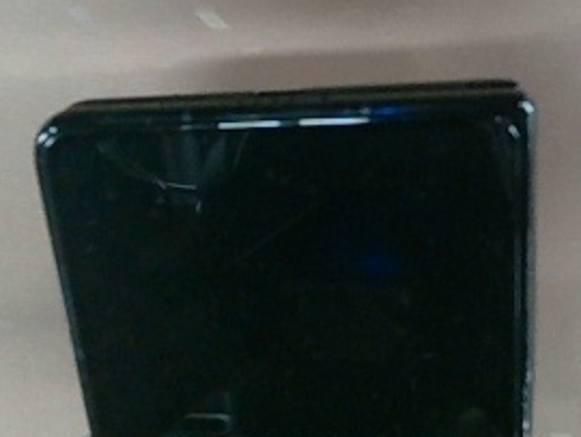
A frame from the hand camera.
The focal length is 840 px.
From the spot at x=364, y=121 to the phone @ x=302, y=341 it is four centimetres.
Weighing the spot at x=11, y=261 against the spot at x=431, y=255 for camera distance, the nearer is the spot at x=431, y=255.
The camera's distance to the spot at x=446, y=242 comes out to twelve centimetres.
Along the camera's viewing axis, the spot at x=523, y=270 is twelve centimetres out.
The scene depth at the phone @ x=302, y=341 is thirteen centimetres.
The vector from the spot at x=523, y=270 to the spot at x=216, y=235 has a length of five centimetres.
